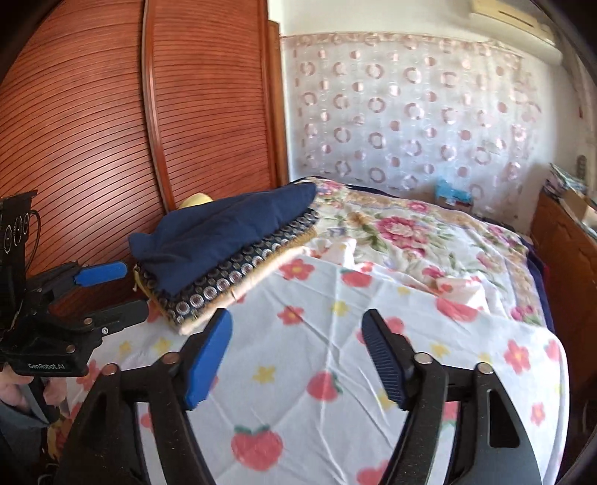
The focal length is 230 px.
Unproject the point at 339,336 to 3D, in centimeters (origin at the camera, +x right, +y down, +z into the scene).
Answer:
(5.8, 11.0, 29.6)

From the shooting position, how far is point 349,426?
0.629 feet

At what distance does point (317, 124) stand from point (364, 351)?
6.600 feet

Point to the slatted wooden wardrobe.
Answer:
[93,131]

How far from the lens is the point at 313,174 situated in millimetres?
2105

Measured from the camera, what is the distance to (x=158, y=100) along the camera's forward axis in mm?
585

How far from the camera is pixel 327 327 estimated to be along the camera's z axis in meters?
0.31

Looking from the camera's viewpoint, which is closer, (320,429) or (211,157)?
(320,429)

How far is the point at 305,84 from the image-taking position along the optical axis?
164.2 cm

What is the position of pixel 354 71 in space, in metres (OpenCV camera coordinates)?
(0.461, -1.472, 1.383)

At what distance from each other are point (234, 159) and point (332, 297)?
3.047 ft

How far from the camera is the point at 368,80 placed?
1.37m

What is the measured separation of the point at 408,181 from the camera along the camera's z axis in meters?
1.67

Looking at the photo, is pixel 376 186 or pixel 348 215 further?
pixel 376 186

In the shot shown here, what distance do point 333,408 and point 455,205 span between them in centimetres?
173.9

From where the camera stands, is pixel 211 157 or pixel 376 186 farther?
pixel 376 186

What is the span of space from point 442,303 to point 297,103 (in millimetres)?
2079

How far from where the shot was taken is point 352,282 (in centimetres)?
38.6
